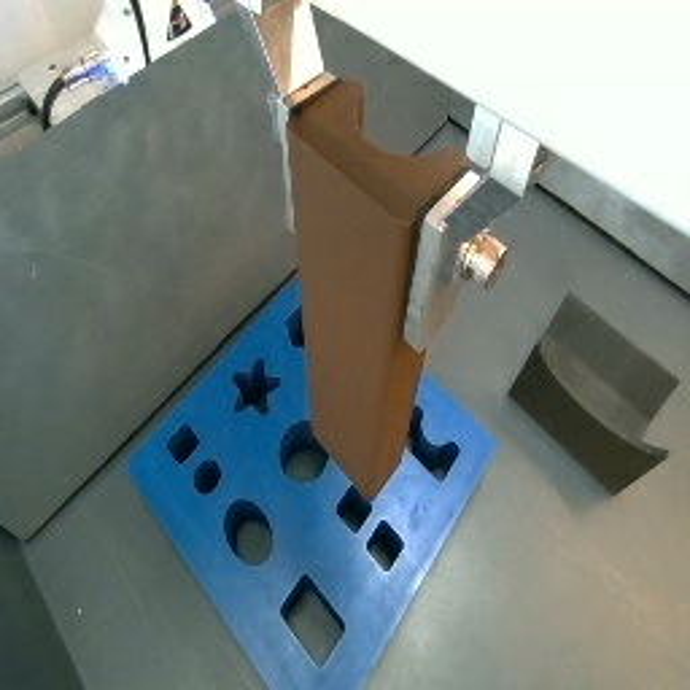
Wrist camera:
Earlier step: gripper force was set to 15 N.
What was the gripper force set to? 15 N
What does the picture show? A gripper holds a long brown block with a curved notch above a blue board with shaped holes, while a dark curved block lies on the grey surface nearby.
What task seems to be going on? Fitting blocks into matching holes
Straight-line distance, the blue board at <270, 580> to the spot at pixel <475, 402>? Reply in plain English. It comes to 0.241 metres.
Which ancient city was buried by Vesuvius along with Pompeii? Herculaneum was buried along with Pompeii in AD 79.
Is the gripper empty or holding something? The gripper is holding a brown block.
